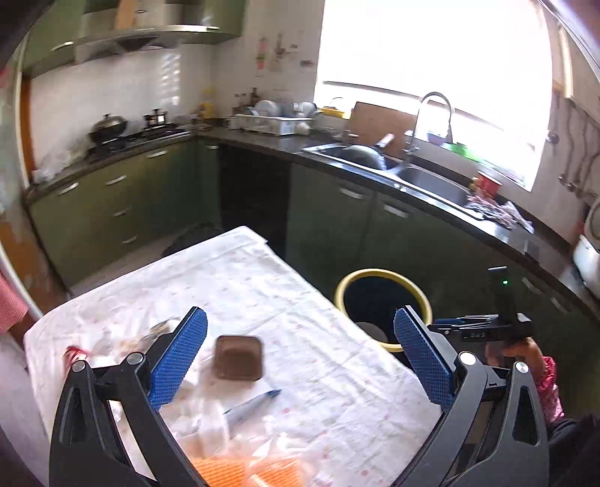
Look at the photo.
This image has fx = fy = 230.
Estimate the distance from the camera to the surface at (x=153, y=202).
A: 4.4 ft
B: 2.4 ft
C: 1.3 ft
A
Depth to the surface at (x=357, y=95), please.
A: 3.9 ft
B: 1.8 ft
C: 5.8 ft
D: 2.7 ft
A
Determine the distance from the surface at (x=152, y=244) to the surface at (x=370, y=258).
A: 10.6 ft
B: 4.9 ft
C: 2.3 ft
B
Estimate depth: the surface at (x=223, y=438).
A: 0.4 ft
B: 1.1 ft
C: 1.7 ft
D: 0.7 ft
D
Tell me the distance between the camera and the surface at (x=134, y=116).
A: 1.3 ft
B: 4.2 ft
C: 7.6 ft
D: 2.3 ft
B
